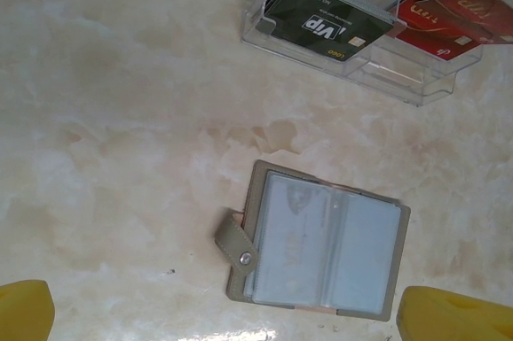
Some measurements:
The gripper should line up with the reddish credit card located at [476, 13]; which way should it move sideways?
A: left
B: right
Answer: B
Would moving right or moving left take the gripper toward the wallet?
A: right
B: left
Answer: A
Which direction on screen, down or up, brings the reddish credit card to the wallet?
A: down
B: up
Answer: A
